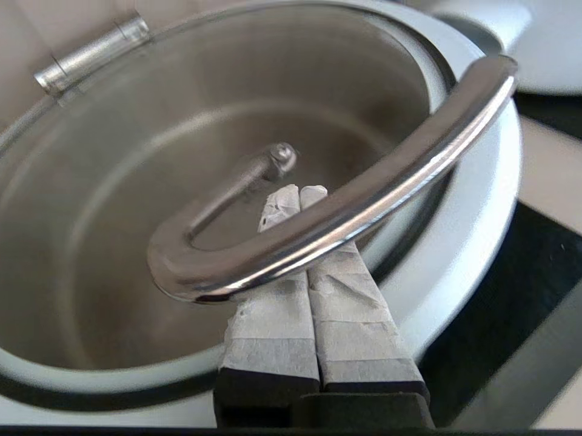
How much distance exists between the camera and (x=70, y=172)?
1.002 feet

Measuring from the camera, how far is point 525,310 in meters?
0.280

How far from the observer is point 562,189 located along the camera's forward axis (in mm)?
330

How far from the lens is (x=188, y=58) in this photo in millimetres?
345

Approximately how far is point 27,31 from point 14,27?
0.010 meters

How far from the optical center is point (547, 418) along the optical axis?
0.794 feet

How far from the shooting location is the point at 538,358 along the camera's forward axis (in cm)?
26.2

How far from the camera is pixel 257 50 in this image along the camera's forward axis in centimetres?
32.5

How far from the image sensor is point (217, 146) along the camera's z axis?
35.6 cm

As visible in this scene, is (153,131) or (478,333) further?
(153,131)

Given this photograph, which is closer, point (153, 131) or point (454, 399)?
point (454, 399)

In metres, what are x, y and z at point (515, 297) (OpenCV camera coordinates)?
(0.159, 0.056, 0.287)

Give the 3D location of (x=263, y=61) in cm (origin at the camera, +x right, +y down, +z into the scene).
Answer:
(-2.4, -13.0, 32.7)

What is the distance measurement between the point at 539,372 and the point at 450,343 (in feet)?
0.176

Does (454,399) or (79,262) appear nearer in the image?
(454,399)

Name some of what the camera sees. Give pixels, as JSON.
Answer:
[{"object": "lid handle", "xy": [337, 212]}]

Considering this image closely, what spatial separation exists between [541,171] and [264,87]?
0.802ft

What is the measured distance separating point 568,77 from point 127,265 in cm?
41.7
